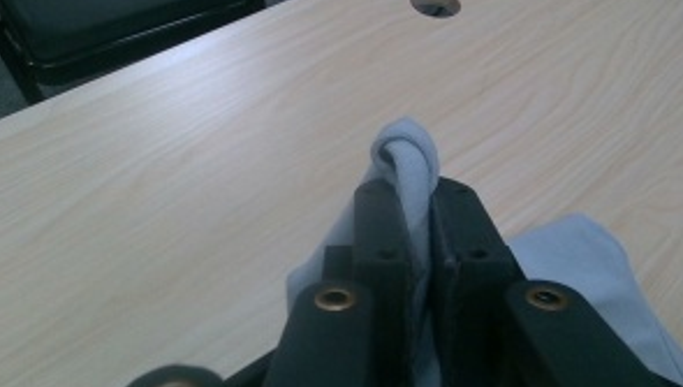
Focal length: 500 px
**Question:** Depth of pixel (547, 130) from the viewer?
a) 384 millimeters
b) 713 millimeters
**Answer:** a

**Question:** Identify the one closer to the camera: pixel (369, 332) or pixel (589, 93).
a) pixel (369, 332)
b) pixel (589, 93)
**Answer:** a

**Question:** In terms of distance to the camera, which is greater: pixel (316, 360) or pixel (508, 123)?
a) pixel (316, 360)
b) pixel (508, 123)
**Answer:** b

**Question:** Please tell me the depth of pixel (320, 52) as seen from the camera.
a) 907 millimeters
b) 428 millimeters
**Answer:** b

**Question:** Let me check the distance from pixel (369, 332) to pixel (320, 52).
a) 388 millimeters
b) 717 millimeters
**Answer:** a

**Question:** Could you estimate how far pixel (195, 332) is from the camera?
a) 69 millimeters
b) 279 millimeters
c) 139 millimeters
**Answer:** b

